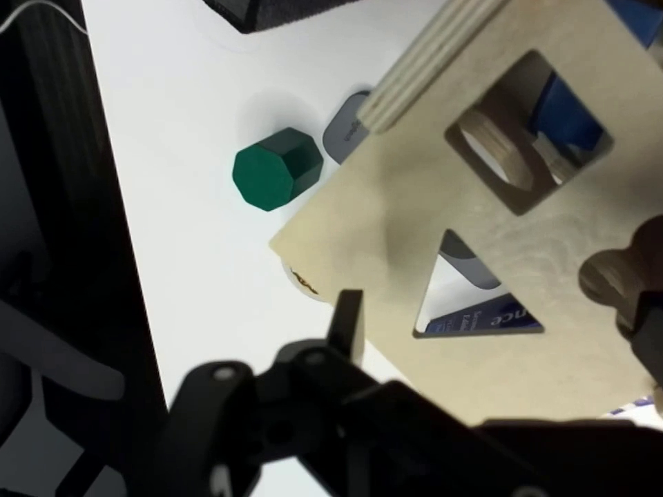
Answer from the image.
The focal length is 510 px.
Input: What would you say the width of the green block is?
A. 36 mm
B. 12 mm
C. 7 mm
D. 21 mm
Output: A.
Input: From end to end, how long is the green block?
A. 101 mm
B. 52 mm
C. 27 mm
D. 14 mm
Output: B.
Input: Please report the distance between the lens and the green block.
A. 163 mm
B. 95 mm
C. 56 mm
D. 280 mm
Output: D.
